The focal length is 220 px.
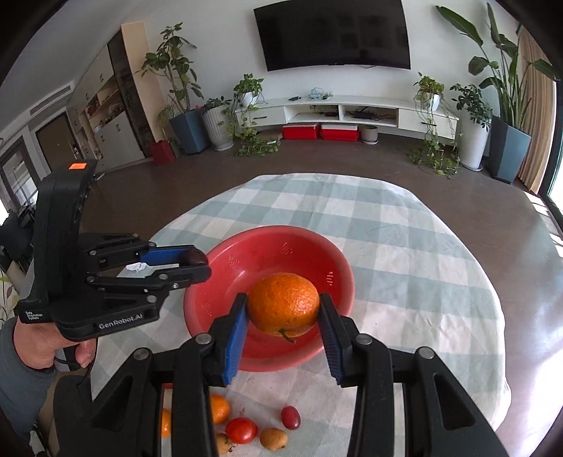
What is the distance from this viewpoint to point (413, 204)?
370mm

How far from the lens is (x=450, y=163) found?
3.995 feet

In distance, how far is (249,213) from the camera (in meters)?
0.428

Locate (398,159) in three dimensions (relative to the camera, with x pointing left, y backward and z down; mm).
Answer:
(-928, -1450, -678)

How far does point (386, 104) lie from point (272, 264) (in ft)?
5.693

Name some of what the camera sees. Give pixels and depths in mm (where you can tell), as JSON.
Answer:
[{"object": "red tomato", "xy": [241, 431]}, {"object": "plum", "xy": [196, 257], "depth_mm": 190}, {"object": "checked tablecloth", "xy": [422, 246], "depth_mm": 296}, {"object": "brown fruit", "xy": [273, 438]}, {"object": "small red fruit", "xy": [290, 417], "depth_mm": 163}]

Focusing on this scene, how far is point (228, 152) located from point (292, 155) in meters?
0.784

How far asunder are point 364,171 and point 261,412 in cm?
152.4

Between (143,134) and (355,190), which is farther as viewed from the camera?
(143,134)

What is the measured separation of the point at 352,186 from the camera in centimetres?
43.8

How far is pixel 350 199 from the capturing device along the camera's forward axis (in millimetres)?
409

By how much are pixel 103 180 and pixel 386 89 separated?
4907mm

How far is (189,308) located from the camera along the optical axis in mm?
222

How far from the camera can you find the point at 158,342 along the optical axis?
25.4 cm

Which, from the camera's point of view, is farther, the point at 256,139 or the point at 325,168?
the point at 256,139

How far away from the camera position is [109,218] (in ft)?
5.783

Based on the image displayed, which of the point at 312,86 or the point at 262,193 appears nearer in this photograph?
the point at 262,193

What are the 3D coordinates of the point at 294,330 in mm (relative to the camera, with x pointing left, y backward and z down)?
(-6, -103, 44)
